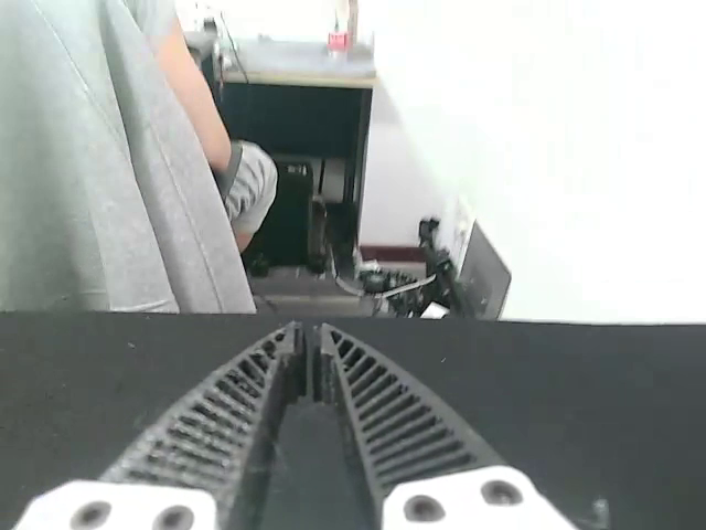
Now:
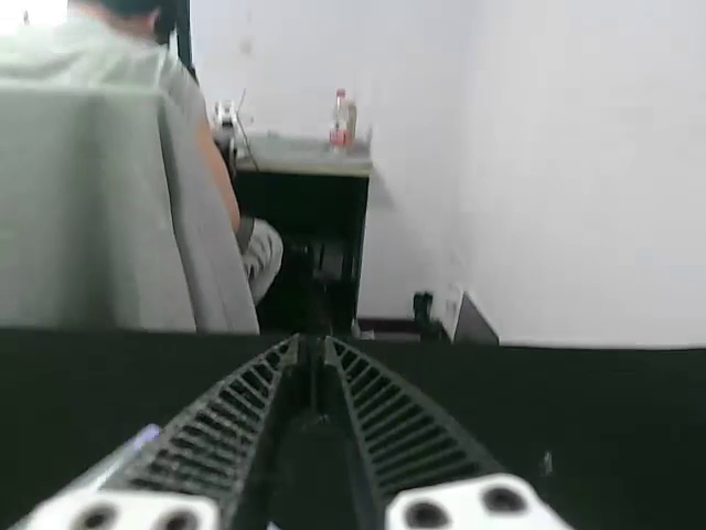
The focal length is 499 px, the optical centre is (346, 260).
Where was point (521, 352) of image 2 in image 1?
[564, 340]
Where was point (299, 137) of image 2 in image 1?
[294, 40]
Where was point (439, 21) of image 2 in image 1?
out of view
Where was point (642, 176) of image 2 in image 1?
[703, 98]
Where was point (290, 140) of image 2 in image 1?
[284, 44]
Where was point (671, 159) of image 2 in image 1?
out of view
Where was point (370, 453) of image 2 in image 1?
on the gripper
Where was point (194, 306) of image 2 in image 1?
[167, 261]
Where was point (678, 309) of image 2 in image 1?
out of view
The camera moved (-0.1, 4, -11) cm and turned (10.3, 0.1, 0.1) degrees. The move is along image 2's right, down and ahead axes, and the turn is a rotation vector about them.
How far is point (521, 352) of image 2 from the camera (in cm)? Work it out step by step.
Same point in image 1: (564, 340)
Lens distortion: small
Without the rotation = (564, 340) rotated by (-10.3, -0.1, -0.1) degrees = (573, 435)
Disparity in y = 435 - 352 = 83 px
Pixels from centre = 435 - 260 = 175 px
Depth = (focal length × move down - pixels from centre × move ahead) / disparity = (499 × 4 - 175 × (-11)) / 83 = (1996 - (-1925)) / 83 = 3921 / 83 = 47.2 cm
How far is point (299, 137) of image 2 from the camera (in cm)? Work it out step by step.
Same point in image 1: (294, 40)
Lens distortion: small
Without the rotation = (294, 40) rotated by (-10.3, -0.1, -0.1) degrees = (296, 140)
Disparity in x = 296 - 299 = -3 px, too small to triangulate
Depth by eye ≈ 184.9 cm
